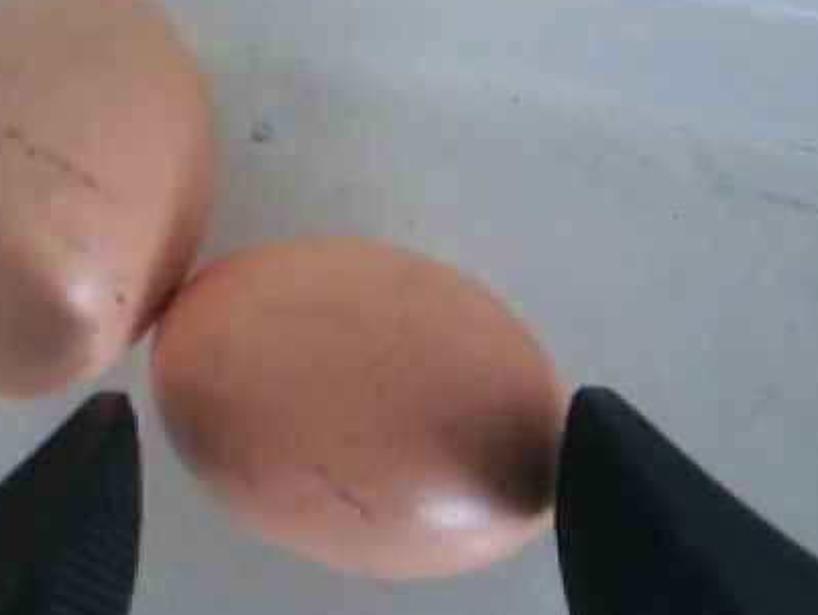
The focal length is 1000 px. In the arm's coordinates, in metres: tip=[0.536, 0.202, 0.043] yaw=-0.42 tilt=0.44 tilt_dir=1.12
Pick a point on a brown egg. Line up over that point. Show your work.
Brown egg: pixel (357, 400)
Where the gripper would land: (352, 462)
Offset right in the image ≈ 0.000 m
Offset up in the image ≈ 0.008 m
Image right, in the arm's axes = (cos(yaw), sin(yaw)) = (cos(-0.42), sin(-0.42)) = (0.913, -0.408)
Image up, in the arm's axes = (-sin(yaw), cos(yaw)) = (0.408, 0.913)
Move = offset right × image right + offset up × image up = 0.000 × (0.913, -0.408) + 0.008 × (0.408, 0.913) = (0.003, 0.007) m
Goal = tip + move = (0.536, 0.202) + (0.003, 0.007) = (0.539, 0.209) m
Distance to move = √(0.003² + 0.007²) = 0.008 m
Lined up already (within 0.02 m)? 0.008 < 0.02, so yes
